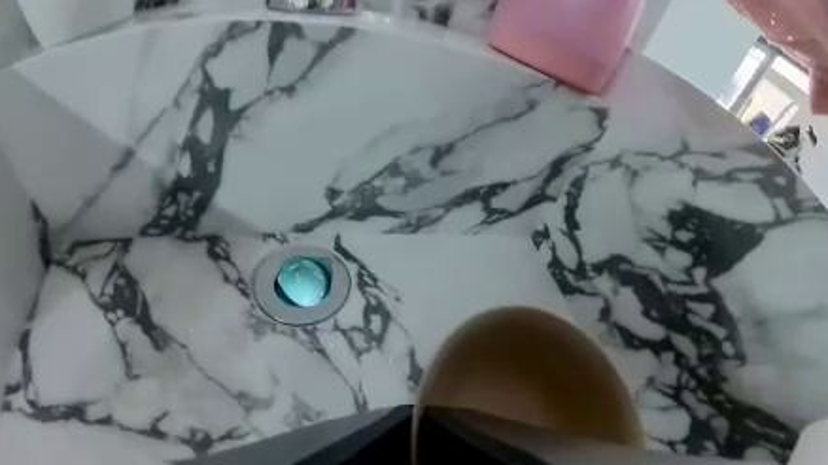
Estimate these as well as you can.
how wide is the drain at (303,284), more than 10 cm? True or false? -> False.
